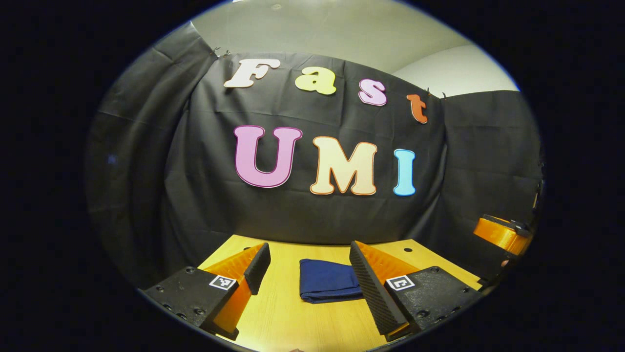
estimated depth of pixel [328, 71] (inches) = 23
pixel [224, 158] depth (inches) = 23
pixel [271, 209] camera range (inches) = 25
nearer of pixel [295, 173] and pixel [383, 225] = pixel [295, 173]
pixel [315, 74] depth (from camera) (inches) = 23
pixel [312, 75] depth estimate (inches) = 23
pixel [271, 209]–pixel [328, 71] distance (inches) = 31
